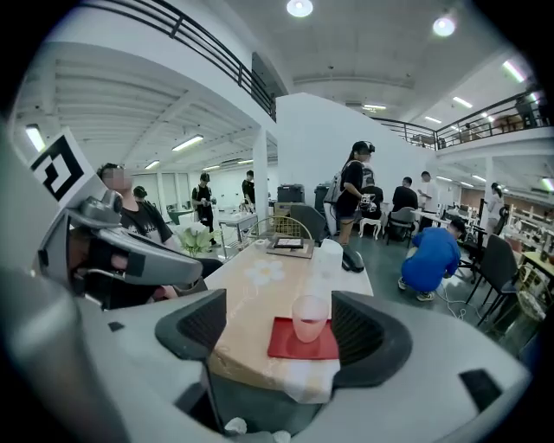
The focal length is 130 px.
<question>Tell me how far into the scene pixel x=235, y=130 sits, measured from the camera. In meters, please.</question>
<answer>2.74 metres</answer>
<question>Can you see the cup? True or false?</question>
<answer>True</answer>
<question>Estimate, in the real 3D scene, the distance from pixel x=213, y=163 to pixel x=304, y=137. In meters, please.</question>
<answer>3.39 metres</answer>
